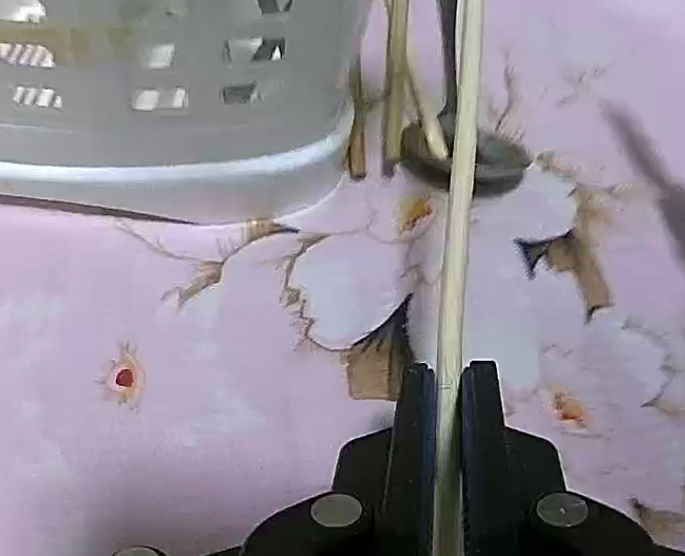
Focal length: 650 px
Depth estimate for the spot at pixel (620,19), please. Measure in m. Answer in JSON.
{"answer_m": 0.287}
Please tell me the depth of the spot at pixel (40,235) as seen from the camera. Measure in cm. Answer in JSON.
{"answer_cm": 18.6}
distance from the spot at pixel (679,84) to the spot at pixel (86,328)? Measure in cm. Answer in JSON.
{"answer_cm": 27.0}
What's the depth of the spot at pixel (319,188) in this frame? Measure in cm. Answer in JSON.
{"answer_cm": 20.2}
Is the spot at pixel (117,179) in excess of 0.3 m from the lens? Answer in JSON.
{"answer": false}
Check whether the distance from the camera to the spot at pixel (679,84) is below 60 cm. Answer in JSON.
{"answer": true}
